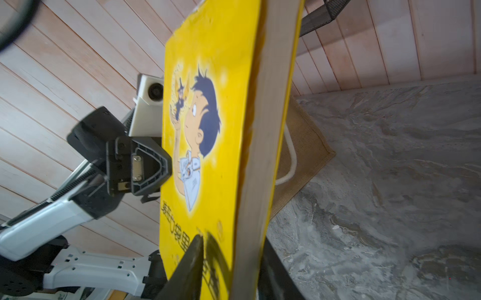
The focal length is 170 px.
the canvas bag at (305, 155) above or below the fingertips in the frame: above
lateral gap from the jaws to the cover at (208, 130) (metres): left: 0.014
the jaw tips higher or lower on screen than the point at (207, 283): higher
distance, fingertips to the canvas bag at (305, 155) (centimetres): 38.0
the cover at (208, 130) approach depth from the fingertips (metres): 0.031
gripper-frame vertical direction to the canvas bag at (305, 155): down
